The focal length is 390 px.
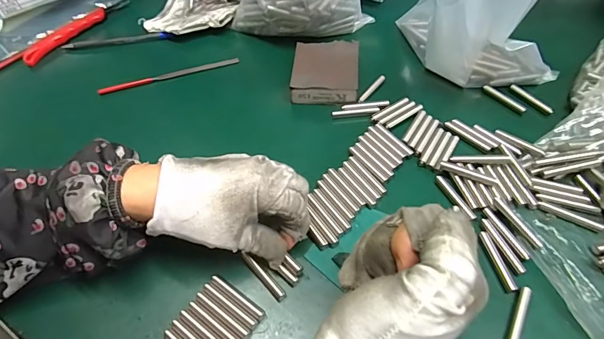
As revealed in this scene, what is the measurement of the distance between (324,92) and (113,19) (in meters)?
0.337

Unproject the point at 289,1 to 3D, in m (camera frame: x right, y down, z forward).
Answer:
(-0.013, -0.184, 0.428)

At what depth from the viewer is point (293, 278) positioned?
28.9 cm

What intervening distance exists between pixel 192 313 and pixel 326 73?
265 millimetres

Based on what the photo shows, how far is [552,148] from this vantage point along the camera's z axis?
0.362 meters

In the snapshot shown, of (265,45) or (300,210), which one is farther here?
(265,45)

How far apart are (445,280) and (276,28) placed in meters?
0.386

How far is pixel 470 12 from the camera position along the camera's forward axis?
361 mm

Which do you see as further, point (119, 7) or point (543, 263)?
point (119, 7)

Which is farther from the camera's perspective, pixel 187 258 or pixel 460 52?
pixel 460 52

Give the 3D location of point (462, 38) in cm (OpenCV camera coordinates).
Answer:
(15.7, -12.8, 38.4)

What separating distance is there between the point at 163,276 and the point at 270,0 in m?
0.313

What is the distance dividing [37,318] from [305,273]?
0.197m

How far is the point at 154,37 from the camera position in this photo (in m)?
0.500

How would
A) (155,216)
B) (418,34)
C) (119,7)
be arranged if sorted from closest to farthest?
(155,216), (418,34), (119,7)

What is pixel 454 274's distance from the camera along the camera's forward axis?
157 mm

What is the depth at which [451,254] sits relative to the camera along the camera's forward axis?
0.161 m

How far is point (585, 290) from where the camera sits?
0.928ft

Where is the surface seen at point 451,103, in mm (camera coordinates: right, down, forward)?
(169, -75, 443)

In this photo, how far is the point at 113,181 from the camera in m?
0.256

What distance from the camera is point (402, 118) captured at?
0.398m

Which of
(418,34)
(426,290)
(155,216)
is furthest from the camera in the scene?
(418,34)

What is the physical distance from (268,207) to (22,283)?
0.181 meters
